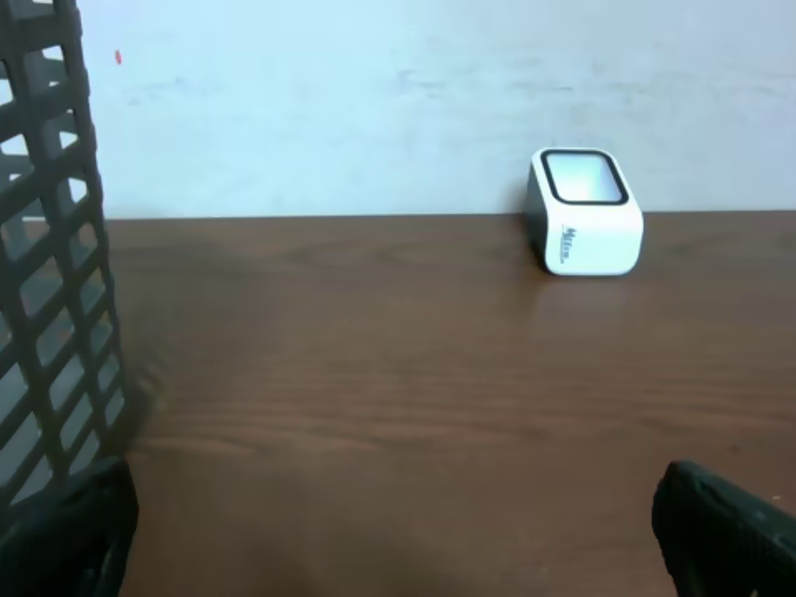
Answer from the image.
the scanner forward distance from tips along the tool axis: 39.9 cm
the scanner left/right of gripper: Right
